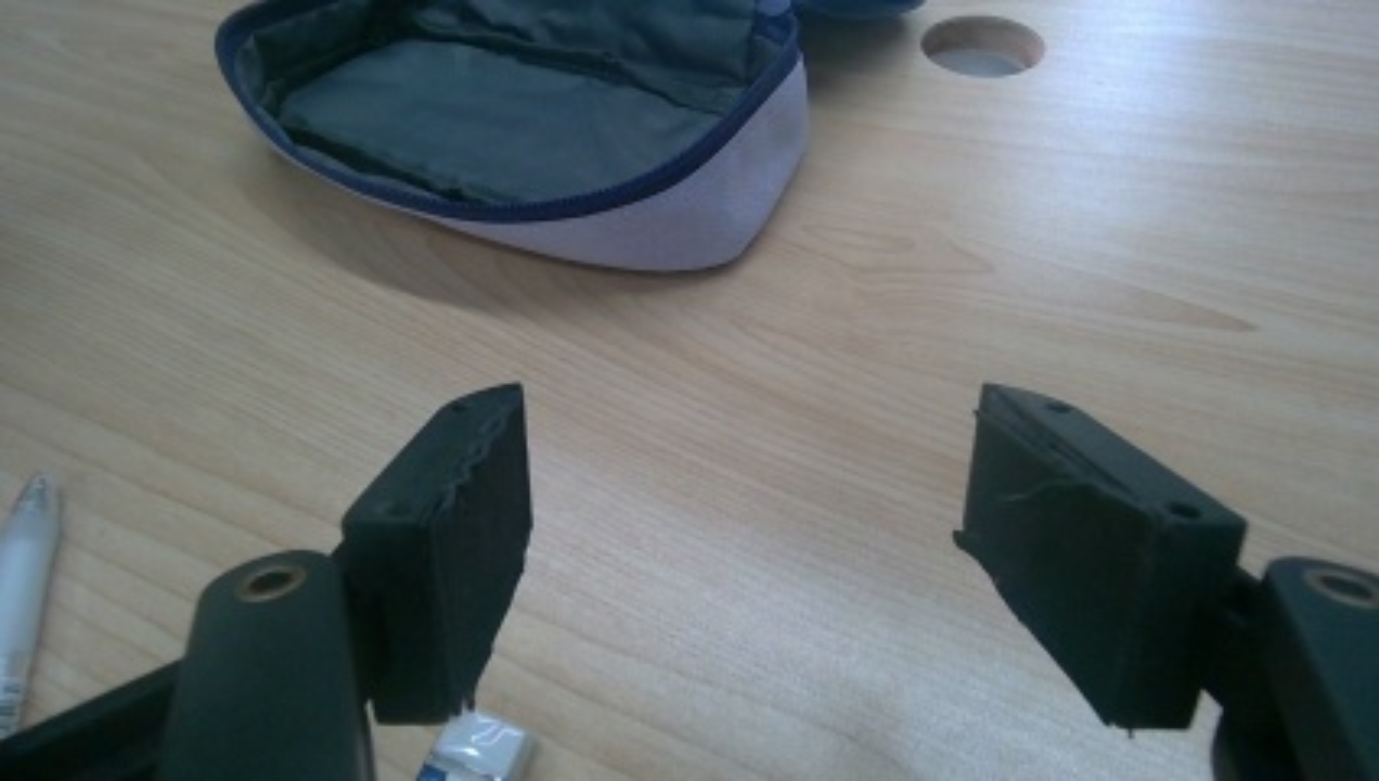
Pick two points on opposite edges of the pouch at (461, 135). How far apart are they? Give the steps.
Real size ≈ 18.1 cm
Endpoints: (265, 135), (804, 135)
Size in pixels = 804 - 265 = 539 px
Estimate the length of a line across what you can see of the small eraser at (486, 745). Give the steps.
Real size ≈ 1.9 cm
Endpoints: (437, 745), (531, 745)
Size in pixels = 531 - 437 = 94 px
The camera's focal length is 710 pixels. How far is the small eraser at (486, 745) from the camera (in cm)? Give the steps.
Distance = focal length * real size / size in pixels = 710 * 1.9 / 94 = 14.4 cm
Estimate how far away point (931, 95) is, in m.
0.280
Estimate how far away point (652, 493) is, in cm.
18.5
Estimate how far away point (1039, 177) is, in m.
0.246
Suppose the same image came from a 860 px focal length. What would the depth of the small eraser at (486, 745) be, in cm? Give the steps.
Distance = focal length * real size / size in pixels = 860 * 1.9 / 94 = 17.4 cm
